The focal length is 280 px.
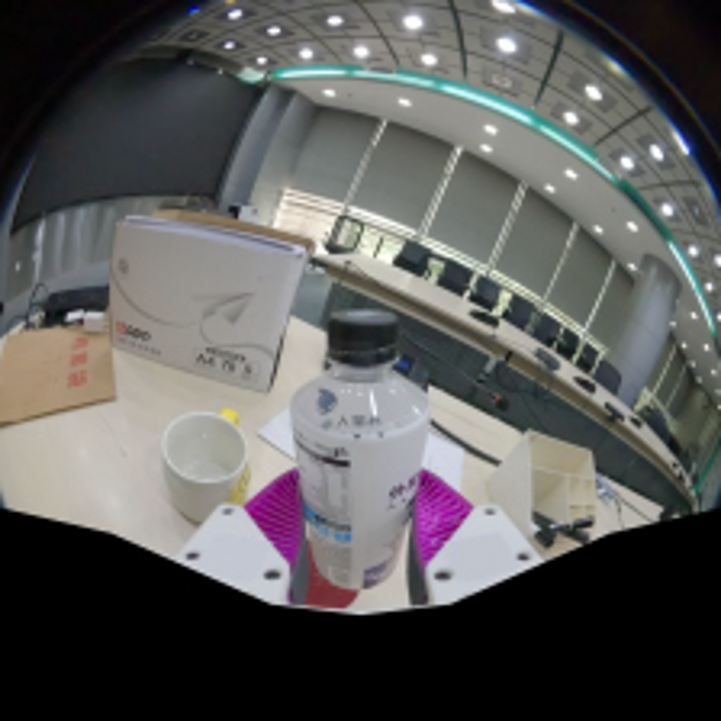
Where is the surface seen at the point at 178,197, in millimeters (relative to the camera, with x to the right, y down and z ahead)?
(-2662, -2334, 2877)

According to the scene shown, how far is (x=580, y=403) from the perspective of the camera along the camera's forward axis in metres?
1.435

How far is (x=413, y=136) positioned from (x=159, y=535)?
5556 millimetres

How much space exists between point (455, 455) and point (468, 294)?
4622mm

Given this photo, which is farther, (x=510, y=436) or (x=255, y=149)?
(x=255, y=149)

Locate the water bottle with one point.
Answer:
(358, 436)

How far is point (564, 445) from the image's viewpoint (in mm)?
387

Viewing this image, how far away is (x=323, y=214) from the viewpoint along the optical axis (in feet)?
15.024

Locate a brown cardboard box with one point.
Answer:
(46,374)

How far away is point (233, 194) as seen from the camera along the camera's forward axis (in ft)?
11.792

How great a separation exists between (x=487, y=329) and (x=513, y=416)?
3.566ft

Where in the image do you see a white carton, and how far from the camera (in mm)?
(210, 284), 317 mm

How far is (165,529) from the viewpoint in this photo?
0.599 feet

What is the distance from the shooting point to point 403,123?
3490mm

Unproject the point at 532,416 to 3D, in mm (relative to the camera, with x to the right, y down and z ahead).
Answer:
(1547, 525, 2178)

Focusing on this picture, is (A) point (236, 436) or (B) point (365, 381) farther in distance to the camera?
(A) point (236, 436)

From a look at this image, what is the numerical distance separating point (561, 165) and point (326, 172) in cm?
392.2

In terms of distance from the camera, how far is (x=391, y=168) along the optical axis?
4.093 metres

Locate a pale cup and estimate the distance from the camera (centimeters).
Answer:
(204,455), 24.8 centimeters

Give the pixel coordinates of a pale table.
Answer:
(82, 477)

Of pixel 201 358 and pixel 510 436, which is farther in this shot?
pixel 510 436

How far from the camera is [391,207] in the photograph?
440.6 cm
